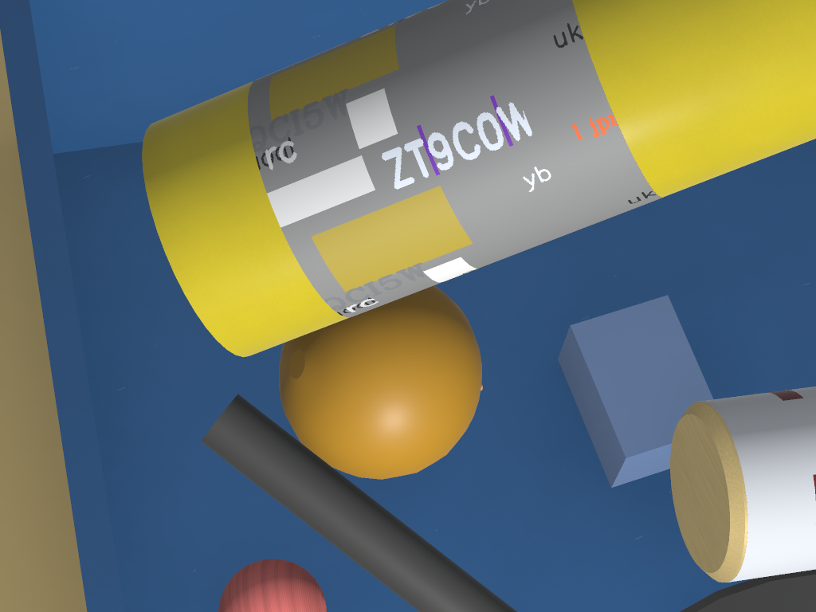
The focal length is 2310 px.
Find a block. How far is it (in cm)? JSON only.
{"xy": [632, 385], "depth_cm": 88.7}
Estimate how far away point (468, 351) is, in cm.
82.8
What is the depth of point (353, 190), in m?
0.750
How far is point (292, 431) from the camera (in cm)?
90.5
